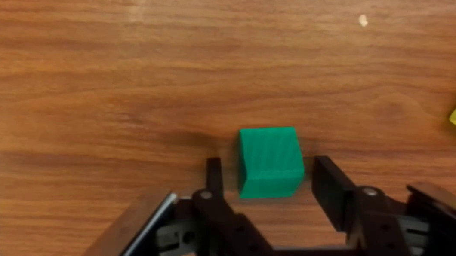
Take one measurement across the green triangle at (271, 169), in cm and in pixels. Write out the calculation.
True size ≈ 3.8 cm
Endpoints: (270, 127), (272, 198)
Size in the image = √((272 - 270)² + (198 - 127)²) = 71 px
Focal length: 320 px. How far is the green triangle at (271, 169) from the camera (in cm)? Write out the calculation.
Distance from the camera = focal length × true size / size in the image = 320 × 3.8 / 71 = 17.1 cm
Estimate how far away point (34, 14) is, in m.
0.16
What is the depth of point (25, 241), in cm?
18.6
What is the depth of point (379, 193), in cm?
12.5
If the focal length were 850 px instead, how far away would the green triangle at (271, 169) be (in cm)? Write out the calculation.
Distance from the camera = focal length × true size / size in the image = 850 × 3.8 / 71 = 45.5 cm
